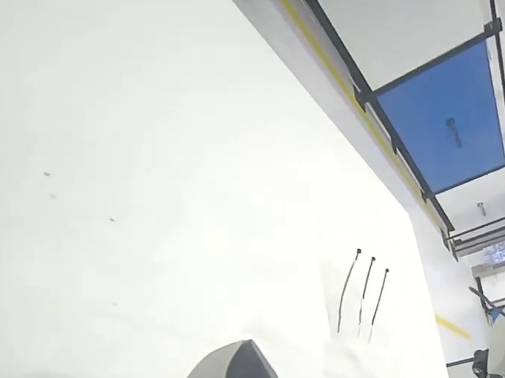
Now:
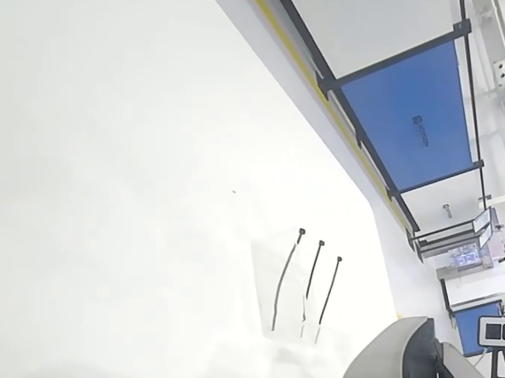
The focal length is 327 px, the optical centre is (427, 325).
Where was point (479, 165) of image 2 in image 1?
out of view
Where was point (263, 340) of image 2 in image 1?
[331, 341]
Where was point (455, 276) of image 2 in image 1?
[490, 273]
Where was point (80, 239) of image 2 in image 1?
[218, 272]
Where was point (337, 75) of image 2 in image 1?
[373, 87]
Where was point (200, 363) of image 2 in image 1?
[291, 360]
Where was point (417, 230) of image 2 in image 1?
[451, 229]
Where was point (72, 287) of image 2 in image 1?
[216, 306]
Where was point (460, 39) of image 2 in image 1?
[491, 37]
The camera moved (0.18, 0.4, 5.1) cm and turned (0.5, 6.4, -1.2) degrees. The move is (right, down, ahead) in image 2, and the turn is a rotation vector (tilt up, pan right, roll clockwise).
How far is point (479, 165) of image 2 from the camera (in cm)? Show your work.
In image 1: out of view, so can't triangulate
Estimated depth ≈ 240.3 cm
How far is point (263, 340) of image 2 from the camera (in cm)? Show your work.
In image 1: (331, 341)
Lens distortion: small
Without the rotation = (331, 341) rotated by (-0.5, -6.4, 1.2) degrees = (289, 342)
Shift in x = 289 - 263 = 26 px
Pixels from centre = 289 - 427 = -138 px
Depth = (focal length × move right - pixels from centre × move ahead) / shift = (327 × 0.18 - (-138) × 5.1) / 26 = (58.86 - (-703.8)) / 26 = 762.66 / 26 = 29.3 cm
